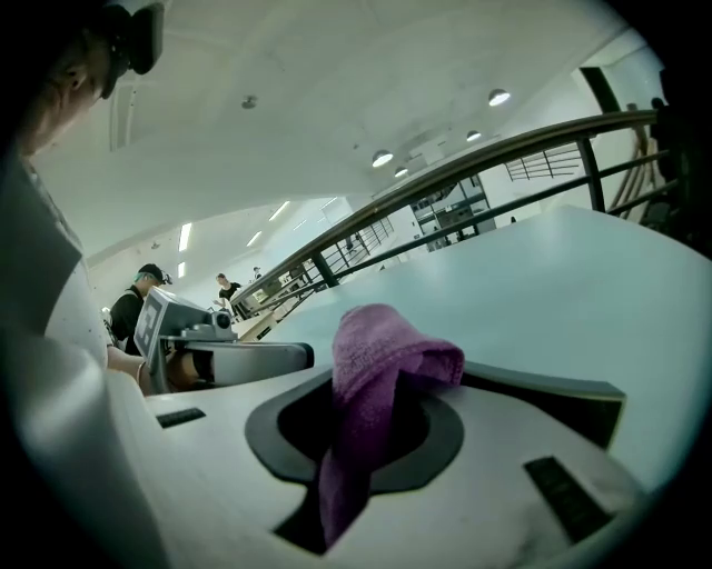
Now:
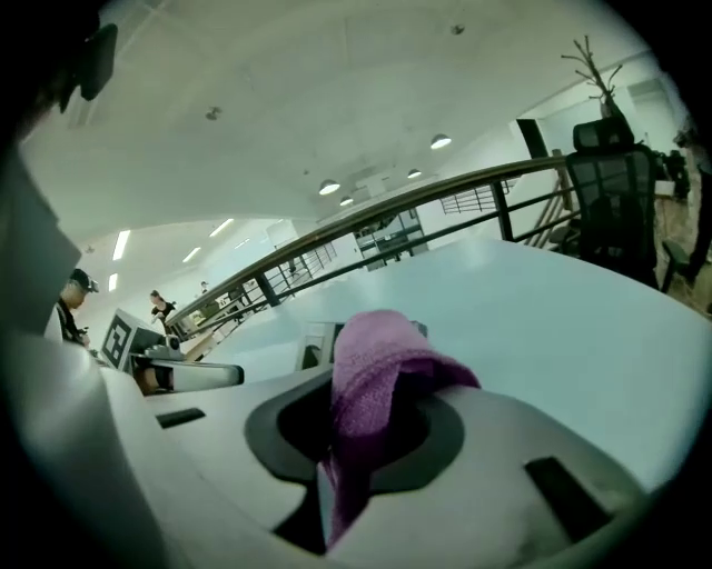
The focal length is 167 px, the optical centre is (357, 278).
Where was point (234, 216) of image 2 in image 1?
[288, 198]
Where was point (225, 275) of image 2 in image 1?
[283, 255]
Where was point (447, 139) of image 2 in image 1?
[506, 94]
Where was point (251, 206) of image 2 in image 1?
[305, 186]
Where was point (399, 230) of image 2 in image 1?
[461, 200]
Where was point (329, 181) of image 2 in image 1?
[382, 152]
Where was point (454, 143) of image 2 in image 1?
[514, 98]
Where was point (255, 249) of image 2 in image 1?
[312, 229]
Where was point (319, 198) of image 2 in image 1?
[373, 171]
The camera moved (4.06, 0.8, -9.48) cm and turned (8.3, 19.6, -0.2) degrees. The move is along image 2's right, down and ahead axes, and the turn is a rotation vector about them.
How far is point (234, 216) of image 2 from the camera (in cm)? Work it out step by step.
Match in image 1: (288, 198)
Lens distortion: too large to triangulate
Depth ≈ 259.3 cm
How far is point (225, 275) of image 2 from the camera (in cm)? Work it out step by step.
Match in image 1: (283, 255)
Lens distortion: too large to triangulate
Depth ≈ 494.7 cm
